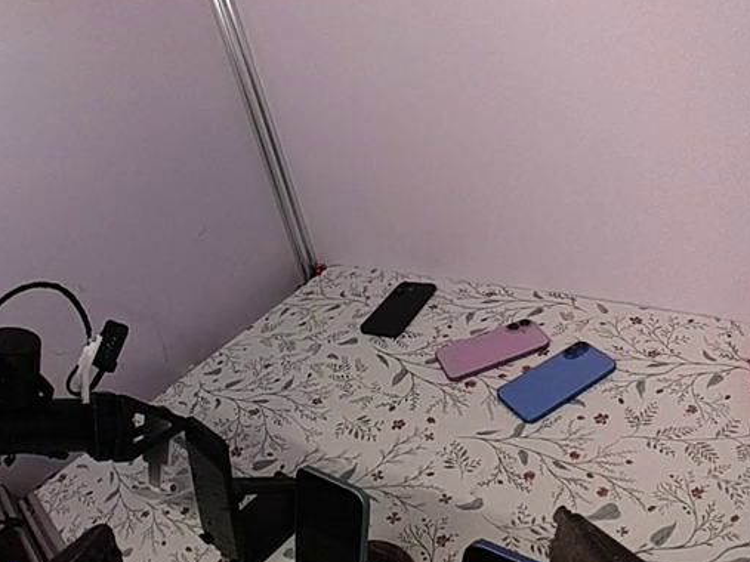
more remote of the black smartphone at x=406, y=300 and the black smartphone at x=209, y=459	black smartphone at x=406, y=300
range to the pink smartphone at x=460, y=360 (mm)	638
